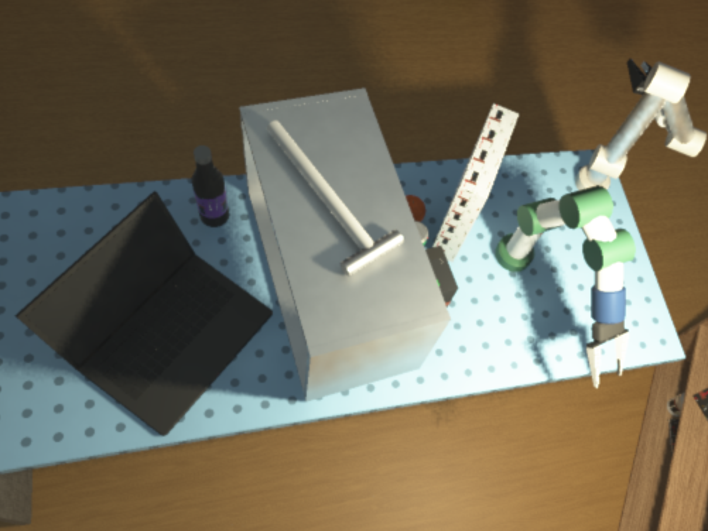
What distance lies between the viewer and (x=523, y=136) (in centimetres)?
243.0

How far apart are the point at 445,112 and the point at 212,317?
1445 mm

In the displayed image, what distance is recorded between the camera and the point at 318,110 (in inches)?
47.75

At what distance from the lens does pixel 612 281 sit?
1135mm

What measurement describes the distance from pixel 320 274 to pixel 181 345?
0.372 metres

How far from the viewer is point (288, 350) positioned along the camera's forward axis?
1.319 m

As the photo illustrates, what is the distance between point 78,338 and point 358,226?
0.546m

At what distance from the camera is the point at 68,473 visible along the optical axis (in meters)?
1.817

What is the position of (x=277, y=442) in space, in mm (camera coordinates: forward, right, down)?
(1890, -210, 498)

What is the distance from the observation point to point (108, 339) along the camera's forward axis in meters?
1.285

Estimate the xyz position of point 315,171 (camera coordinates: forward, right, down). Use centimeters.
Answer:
(113.0, -6.2, -16.0)

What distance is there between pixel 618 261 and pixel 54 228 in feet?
3.587

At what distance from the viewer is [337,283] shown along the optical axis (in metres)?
1.073

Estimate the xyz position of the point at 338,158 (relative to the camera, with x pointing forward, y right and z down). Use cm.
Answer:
(117.3, -2.5, -18.9)

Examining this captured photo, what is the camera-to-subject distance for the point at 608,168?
1.443 metres

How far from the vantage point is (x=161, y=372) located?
1268mm

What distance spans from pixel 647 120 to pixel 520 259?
38.8 centimetres
